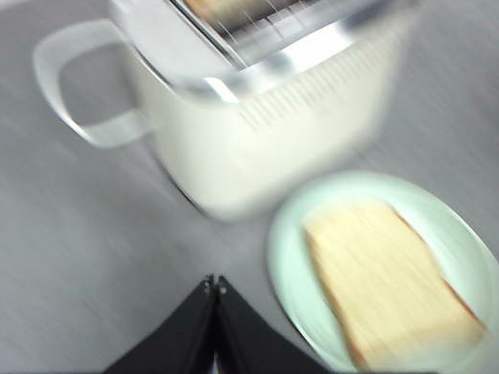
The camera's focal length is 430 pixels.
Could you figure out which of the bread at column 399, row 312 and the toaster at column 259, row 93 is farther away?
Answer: Of the bread at column 399, row 312 and the toaster at column 259, row 93, the more distant from the viewpoint is the bread.
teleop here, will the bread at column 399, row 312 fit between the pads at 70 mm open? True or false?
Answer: false
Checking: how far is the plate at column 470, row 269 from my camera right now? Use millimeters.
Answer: From the lens, the plate at column 470, row 269 is about 408 mm away.
